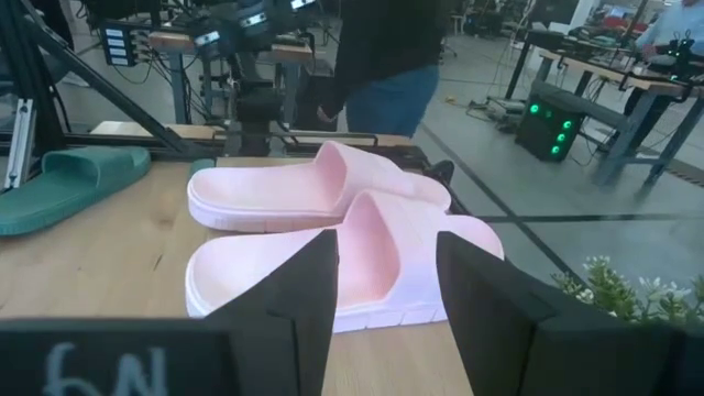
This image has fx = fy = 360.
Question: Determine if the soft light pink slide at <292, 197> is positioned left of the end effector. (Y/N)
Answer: Y

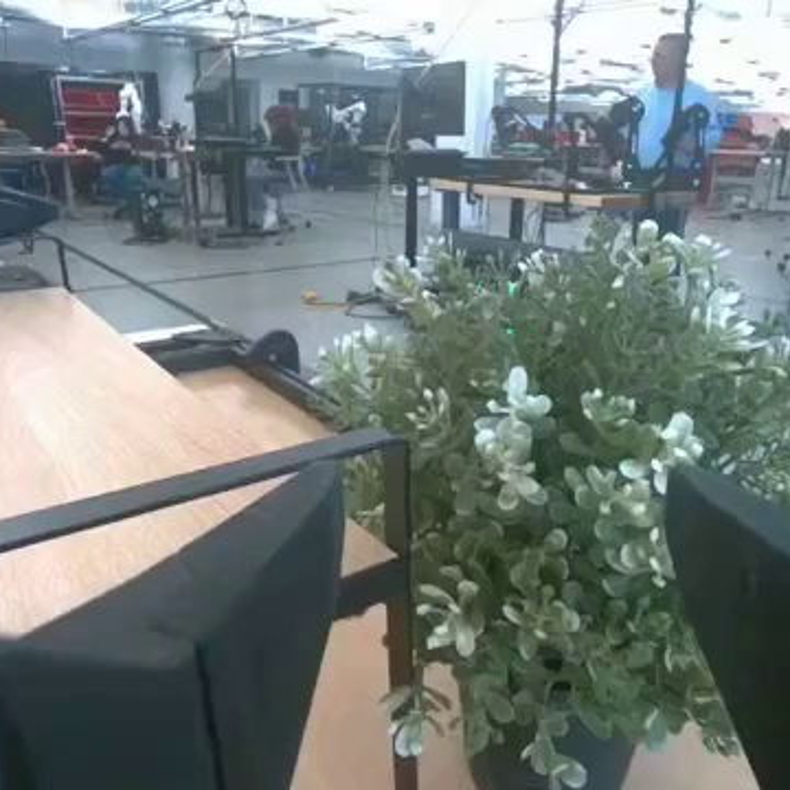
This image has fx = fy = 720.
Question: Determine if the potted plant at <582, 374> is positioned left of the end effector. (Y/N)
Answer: N

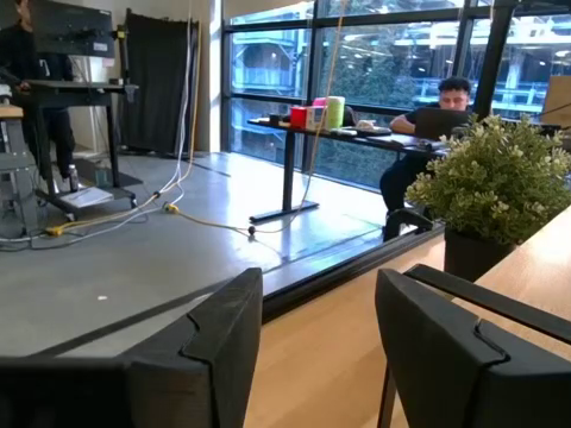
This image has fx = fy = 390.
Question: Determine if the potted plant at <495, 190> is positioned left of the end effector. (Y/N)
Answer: N

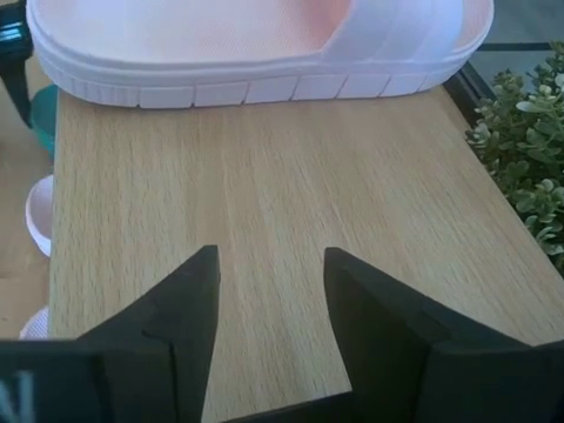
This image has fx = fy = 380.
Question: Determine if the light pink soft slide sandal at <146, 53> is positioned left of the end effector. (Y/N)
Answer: Y

